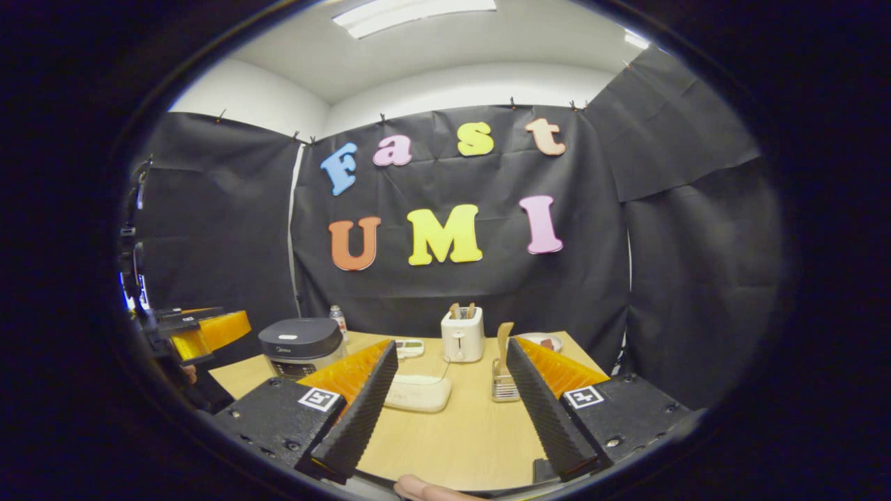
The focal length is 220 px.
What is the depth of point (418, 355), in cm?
73.9
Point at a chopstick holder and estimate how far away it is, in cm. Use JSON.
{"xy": [504, 388], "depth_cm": 43.5}
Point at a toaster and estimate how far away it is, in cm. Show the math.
Location: (462, 335)
Edges: (441, 334), (484, 332)
Size in the image = sqrt((484 - 441)**2 + (334 - 332)**2) = 43 px
Actual size ~ 13.8 cm
Depth = focal length * actual size / size in the image = 220 * 13.8 / 43 = 70.6 cm
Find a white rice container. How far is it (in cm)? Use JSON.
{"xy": [420, 392], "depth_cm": 43.4}
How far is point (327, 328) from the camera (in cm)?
54.6
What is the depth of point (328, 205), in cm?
117.5
